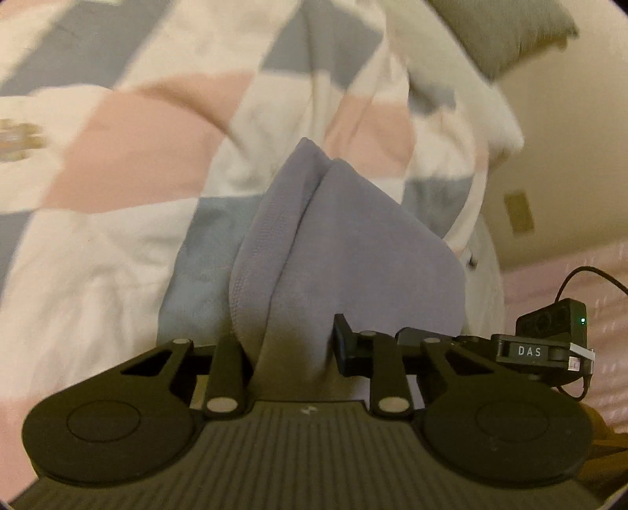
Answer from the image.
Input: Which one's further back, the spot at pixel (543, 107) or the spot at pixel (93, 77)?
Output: The spot at pixel (543, 107)
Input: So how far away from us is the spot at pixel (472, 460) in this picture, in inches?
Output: 1.5 in
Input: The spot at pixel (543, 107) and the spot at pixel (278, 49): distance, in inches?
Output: 33.3 in
